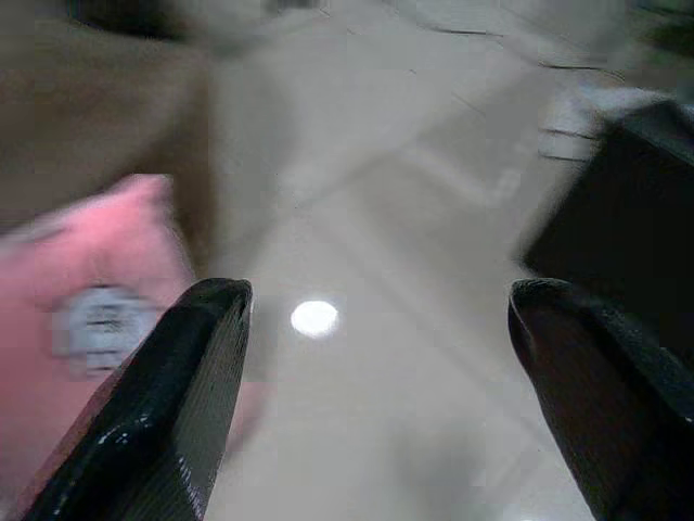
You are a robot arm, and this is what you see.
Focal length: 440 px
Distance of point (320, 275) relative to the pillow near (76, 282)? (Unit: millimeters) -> 460 millimeters.
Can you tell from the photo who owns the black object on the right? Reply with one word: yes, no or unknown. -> Unknown
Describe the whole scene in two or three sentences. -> A blurry view looks down at a pale, shiny floor with a bright spot of reflected light, between the two dark jaws of a gripper. On the left is a pink, cushion-like item with a pale patch, next to something brown. On the right is a black object, with something whitish behind it and a thin dark cord running along the floor near the top.
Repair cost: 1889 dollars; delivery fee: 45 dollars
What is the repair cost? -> 1889 dollars
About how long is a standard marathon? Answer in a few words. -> About 42.2 kilometres
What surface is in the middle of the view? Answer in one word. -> Floor
